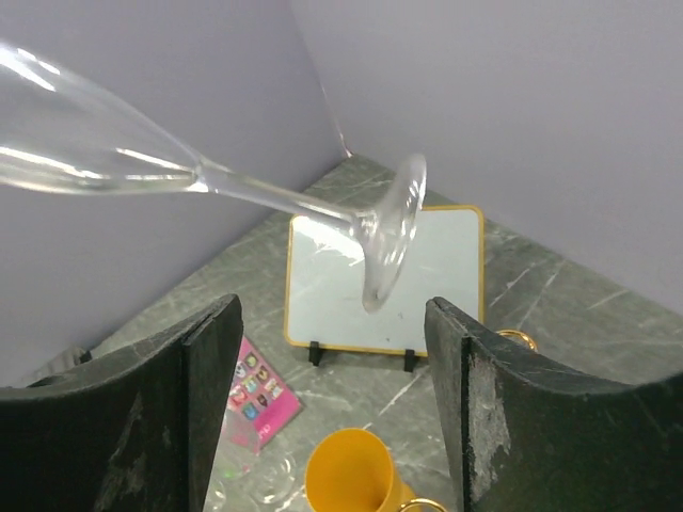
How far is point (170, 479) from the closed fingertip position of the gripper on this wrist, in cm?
7.7

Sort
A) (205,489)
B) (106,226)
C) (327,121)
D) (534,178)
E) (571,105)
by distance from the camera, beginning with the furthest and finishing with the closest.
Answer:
(327,121), (106,226), (534,178), (571,105), (205,489)

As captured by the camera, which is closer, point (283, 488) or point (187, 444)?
point (187, 444)

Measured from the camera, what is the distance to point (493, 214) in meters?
0.727

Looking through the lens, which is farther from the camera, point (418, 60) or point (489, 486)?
point (418, 60)

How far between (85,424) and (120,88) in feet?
2.509

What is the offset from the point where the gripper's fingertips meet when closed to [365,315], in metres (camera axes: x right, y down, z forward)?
(0.027, 0.075, 0.469)

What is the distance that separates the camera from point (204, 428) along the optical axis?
11.0 cm

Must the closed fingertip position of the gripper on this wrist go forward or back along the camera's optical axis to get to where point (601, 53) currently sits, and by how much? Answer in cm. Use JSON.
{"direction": "forward", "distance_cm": 26.6}

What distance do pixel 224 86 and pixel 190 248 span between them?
336 millimetres

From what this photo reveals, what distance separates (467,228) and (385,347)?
204 mm

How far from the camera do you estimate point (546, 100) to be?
500 millimetres

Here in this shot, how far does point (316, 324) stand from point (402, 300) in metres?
0.141

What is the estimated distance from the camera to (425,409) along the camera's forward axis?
55.8cm

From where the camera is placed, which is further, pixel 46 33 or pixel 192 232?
pixel 192 232

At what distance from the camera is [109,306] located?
840mm

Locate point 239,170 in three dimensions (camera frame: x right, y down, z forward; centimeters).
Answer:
(-23.0, -17.3, 87.7)

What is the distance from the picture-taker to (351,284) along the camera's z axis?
0.632 meters

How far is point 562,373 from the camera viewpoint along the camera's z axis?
0.077 meters

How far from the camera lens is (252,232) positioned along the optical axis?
0.911 m

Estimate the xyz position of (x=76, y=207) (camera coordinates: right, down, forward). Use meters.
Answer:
(-0.474, -0.079, 0.721)

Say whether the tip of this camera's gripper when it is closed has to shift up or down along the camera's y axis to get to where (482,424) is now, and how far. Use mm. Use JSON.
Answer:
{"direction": "down", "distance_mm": 18}

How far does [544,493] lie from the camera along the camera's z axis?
64mm

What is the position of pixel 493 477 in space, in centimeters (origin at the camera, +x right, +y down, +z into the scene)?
(2.7, 4.3, 7.9)

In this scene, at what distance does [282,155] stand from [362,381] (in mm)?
535

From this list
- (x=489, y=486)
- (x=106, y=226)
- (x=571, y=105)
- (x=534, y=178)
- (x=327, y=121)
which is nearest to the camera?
(x=489, y=486)

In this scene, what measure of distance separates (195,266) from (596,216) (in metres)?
0.761
